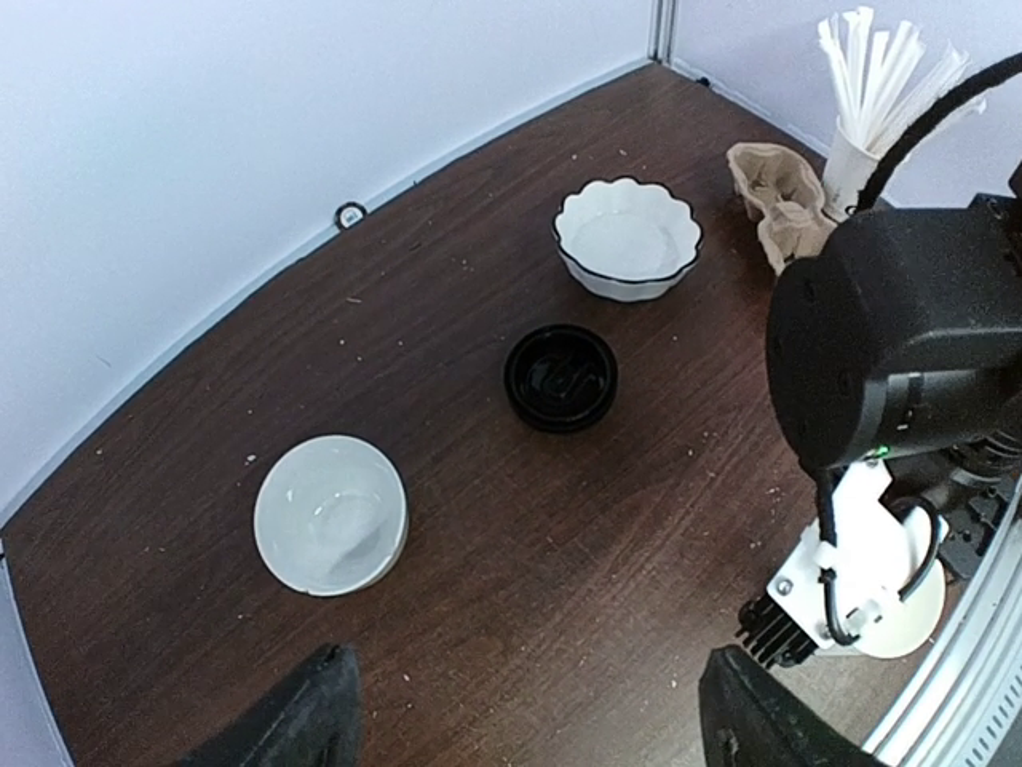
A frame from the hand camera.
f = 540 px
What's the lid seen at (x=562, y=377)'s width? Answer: About 89 millimetres
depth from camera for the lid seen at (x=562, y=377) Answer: About 439 millimetres
